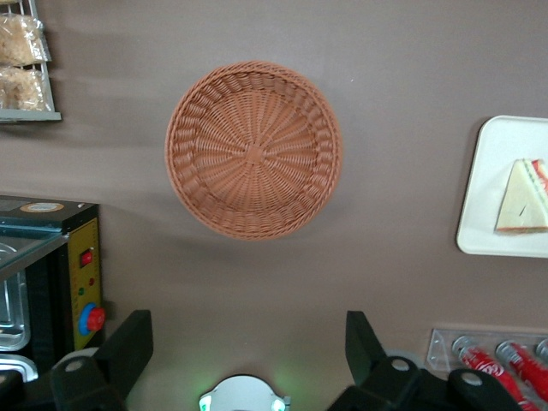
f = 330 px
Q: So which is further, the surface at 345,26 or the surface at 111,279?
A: surface at 111,279
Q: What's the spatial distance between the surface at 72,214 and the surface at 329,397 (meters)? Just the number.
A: 0.651
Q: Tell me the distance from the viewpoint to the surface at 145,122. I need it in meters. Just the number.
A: 0.586
